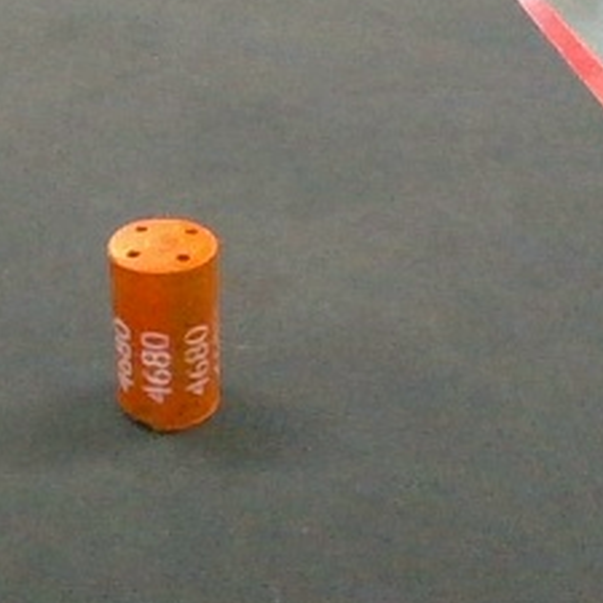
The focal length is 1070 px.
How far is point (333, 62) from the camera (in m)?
0.896
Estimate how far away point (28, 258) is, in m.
0.590
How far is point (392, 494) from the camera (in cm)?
41.7
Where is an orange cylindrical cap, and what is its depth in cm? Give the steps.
Pixel: (162, 261)
Endpoints: (163, 218), (163, 430)
Span in pixels = 430 - 218 = 212 px
True span ≈ 8.8 cm
Depth = focal length · true span / span in pixels = 1070 · 8.8 / 212 = 44.4 cm
